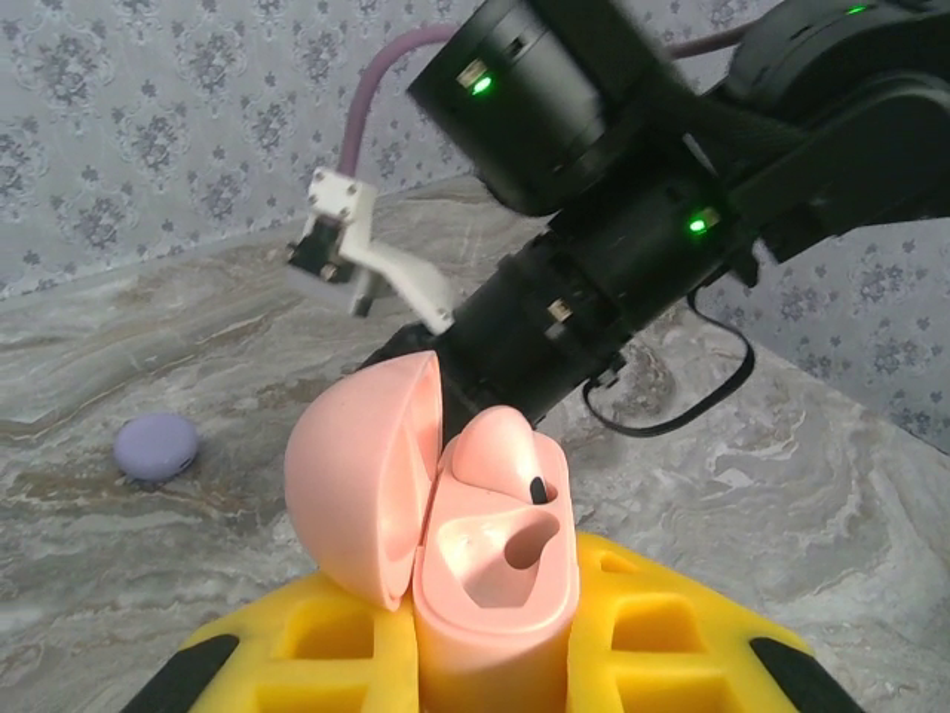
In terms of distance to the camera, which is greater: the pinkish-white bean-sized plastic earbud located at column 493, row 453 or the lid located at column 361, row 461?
pinkish-white bean-sized plastic earbud

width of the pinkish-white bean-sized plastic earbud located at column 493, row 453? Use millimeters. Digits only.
13

